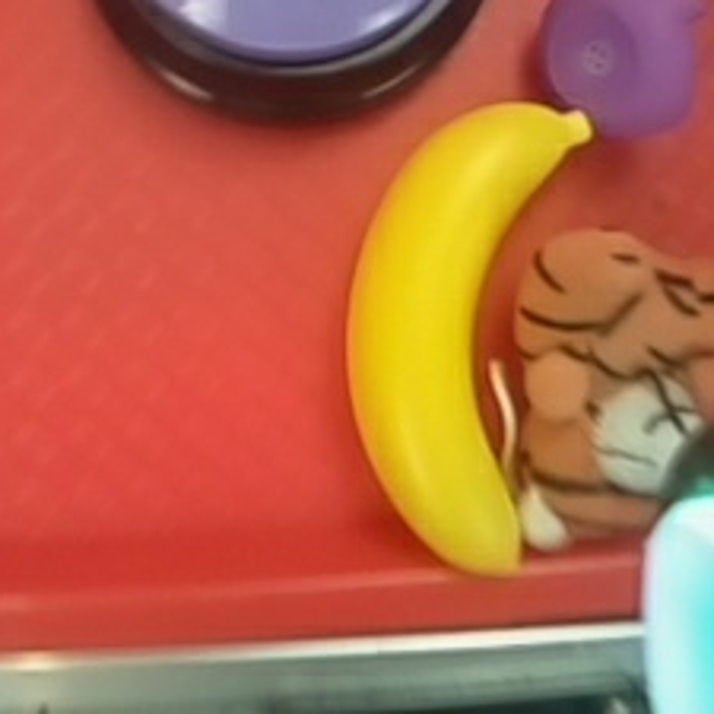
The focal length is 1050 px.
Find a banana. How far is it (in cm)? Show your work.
Location: (442, 217)
Edge pixels: (417, 530), (489, 105)
Size in the image = sqrt((489 - 417)^2 + (530 - 105)^2) = 431 px
Real size: about 8.2 cm
Depth = focal length * real size / size in the image = 1050 * 8.2 / 431 = 20.0 cm
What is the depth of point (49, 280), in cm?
21.8
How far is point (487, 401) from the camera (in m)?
0.207
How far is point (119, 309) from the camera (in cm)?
21.7
